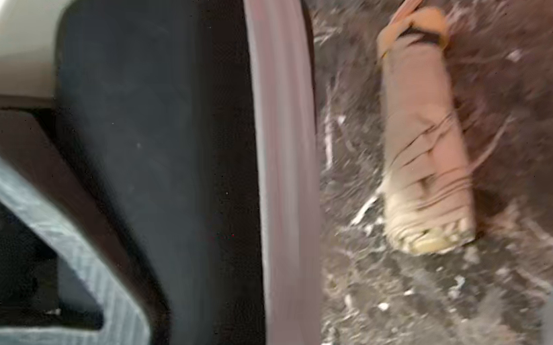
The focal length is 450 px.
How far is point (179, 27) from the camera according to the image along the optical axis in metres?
0.093

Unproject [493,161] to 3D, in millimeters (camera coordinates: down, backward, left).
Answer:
(-6, -271, -136)

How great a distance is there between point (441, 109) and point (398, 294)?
0.375ft

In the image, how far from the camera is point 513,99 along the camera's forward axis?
0.274 m

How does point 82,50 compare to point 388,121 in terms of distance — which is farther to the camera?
point 388,121

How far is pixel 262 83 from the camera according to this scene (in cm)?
9.2

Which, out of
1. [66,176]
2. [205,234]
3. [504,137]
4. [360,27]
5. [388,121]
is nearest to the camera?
[205,234]

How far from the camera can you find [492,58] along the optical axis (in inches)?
11.58

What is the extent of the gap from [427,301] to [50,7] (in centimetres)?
24.4

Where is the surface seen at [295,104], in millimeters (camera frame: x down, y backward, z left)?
(-13, -95, -5)

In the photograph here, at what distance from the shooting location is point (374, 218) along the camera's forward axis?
0.323 m

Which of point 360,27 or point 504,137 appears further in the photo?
point 360,27

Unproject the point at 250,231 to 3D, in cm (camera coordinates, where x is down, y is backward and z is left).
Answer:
(1.1, -8.9, 0.5)

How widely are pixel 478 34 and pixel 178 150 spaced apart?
0.286 metres

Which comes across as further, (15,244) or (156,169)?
(15,244)

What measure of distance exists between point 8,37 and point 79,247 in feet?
0.203

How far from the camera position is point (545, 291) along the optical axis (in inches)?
9.04

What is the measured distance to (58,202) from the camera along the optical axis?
0.106 meters

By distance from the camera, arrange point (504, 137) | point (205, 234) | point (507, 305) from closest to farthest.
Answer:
1. point (205, 234)
2. point (507, 305)
3. point (504, 137)

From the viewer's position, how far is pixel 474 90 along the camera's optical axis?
29.7cm

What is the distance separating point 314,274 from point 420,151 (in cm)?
18.8

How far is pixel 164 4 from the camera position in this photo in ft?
0.314
